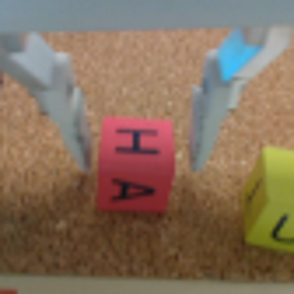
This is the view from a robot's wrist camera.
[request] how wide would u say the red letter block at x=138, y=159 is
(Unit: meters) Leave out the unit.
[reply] 0.03
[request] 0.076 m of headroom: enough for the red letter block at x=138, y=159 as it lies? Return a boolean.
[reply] True
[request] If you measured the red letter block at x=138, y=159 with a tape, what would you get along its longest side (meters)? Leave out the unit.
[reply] 0.05
